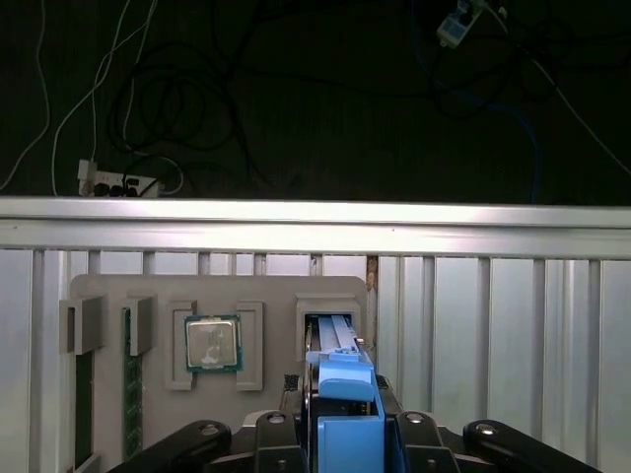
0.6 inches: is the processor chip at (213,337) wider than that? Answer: yes
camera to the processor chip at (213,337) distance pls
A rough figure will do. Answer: 10 inches
